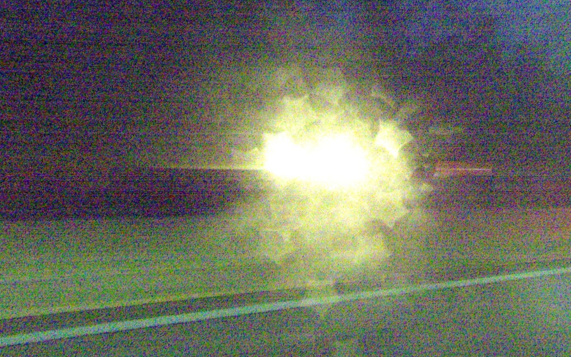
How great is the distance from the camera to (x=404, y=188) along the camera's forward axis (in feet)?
31.0

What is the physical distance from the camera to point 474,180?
10.8 meters

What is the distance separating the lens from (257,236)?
675 cm

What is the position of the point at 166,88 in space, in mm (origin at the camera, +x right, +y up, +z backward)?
(-9400, 6992, -42675)

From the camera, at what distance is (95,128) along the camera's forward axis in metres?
35.2

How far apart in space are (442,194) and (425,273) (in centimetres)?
180

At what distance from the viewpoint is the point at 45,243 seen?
5.81m

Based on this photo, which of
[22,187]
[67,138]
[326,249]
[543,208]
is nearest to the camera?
[326,249]

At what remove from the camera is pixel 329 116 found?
146ft

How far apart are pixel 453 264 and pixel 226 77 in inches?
1409

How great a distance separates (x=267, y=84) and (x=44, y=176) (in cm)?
3106

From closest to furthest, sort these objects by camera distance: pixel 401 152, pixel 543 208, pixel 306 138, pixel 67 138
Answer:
1. pixel 543 208
2. pixel 401 152
3. pixel 67 138
4. pixel 306 138

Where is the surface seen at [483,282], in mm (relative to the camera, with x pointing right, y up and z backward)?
(2698, -1363, -6641)

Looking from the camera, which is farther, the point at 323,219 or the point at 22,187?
the point at 22,187

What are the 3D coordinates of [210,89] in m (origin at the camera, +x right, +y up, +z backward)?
(-5.34, 6.25, -38.17)

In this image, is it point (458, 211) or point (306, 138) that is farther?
point (306, 138)

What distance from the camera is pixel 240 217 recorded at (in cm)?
668

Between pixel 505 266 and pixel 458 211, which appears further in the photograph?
pixel 458 211

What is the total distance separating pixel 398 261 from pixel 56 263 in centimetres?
445

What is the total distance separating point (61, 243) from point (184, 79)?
37.4 m

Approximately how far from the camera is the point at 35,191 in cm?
764

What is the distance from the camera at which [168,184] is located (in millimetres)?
8509

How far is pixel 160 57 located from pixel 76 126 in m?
7.97
